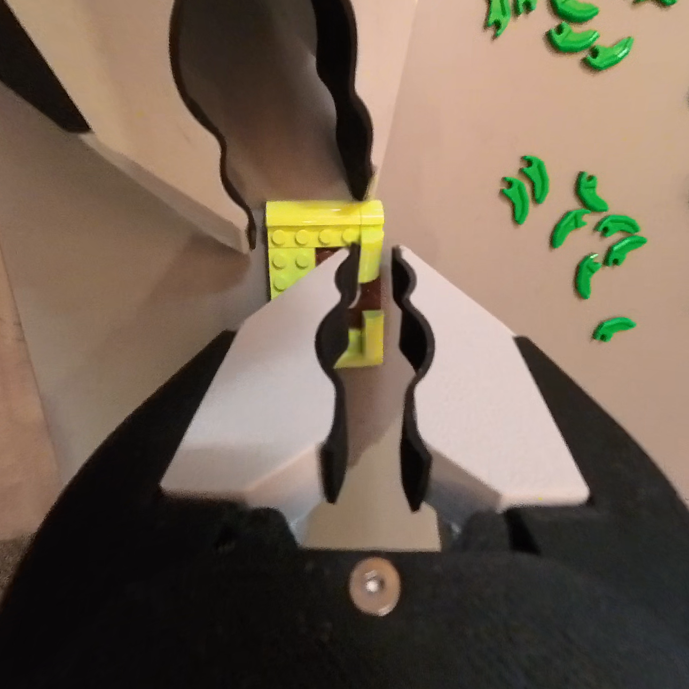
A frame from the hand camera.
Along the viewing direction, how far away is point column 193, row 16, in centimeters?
12.4 centimeters or so.
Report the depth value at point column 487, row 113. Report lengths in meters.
The depth is 0.142 meters.
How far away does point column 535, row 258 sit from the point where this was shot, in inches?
That's 6.5 inches.
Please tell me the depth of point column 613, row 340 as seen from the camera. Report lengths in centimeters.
Maybe 18.3 centimeters.
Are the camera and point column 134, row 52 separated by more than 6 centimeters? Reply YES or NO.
YES
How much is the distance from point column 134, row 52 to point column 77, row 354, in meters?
Around 0.118 meters, point to point.
